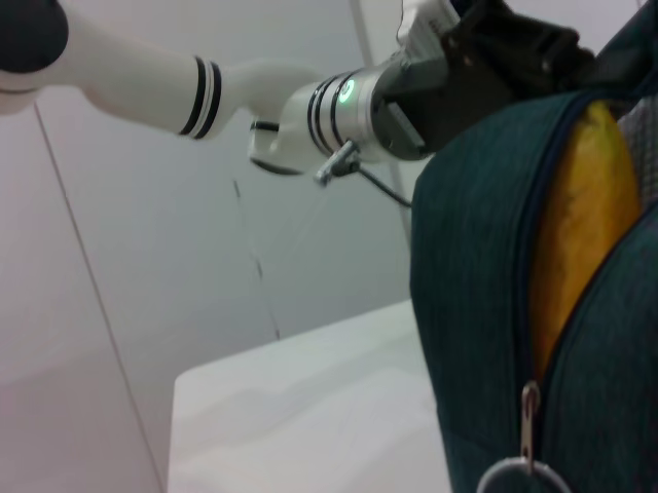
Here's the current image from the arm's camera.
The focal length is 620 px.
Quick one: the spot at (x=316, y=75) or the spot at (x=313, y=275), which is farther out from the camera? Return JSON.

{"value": "spot at (x=313, y=275)"}

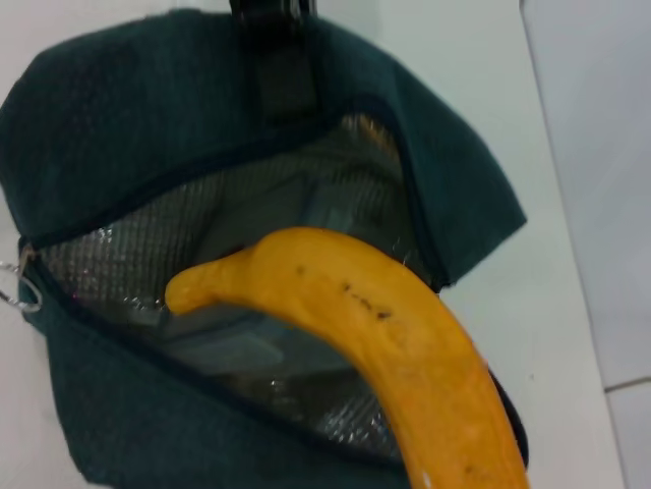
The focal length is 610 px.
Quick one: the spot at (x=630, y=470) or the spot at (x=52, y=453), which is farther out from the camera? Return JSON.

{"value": "spot at (x=630, y=470)"}

